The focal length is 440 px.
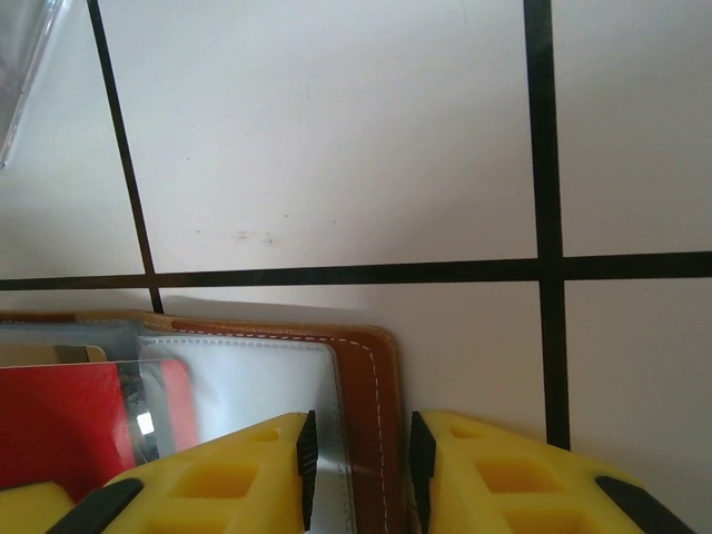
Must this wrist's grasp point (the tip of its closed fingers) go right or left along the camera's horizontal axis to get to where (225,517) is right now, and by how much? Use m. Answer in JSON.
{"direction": "left", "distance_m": 0.019}

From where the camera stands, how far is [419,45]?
75 millimetres

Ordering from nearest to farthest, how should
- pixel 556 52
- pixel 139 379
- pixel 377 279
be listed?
1. pixel 556 52
2. pixel 377 279
3. pixel 139 379

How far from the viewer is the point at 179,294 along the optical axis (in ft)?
0.379

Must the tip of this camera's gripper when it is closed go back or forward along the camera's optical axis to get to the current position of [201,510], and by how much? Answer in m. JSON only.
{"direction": "back", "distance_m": 0.035}

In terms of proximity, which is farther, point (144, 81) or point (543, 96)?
point (144, 81)

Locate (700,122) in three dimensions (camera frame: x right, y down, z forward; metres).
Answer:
(0.048, -0.021, 0.061)

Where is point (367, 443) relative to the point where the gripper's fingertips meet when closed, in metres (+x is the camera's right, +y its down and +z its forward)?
(0.000, 0.002, 0.001)

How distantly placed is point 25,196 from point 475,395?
14.6 centimetres

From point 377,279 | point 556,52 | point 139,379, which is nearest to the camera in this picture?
point 556,52

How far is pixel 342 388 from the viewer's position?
9.4cm

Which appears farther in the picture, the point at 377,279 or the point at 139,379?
the point at 139,379

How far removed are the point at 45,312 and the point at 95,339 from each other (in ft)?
0.141

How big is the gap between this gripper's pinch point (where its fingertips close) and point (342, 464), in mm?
11

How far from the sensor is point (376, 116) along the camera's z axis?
8.1 centimetres

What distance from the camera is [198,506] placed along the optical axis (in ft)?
0.192

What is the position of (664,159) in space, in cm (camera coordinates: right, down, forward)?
(4.5, -1.6, 6.3)

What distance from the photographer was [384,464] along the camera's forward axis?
93 millimetres

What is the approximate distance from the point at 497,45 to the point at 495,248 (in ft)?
0.108

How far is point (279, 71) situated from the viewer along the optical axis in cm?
8.8

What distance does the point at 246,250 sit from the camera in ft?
0.335

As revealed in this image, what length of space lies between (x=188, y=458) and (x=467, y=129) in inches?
2.81

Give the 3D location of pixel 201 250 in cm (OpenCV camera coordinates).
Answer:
(-3.8, -0.5, 10.8)

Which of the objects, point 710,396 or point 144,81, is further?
point 144,81

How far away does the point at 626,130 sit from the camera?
0.065 m

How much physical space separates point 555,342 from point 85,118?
127mm
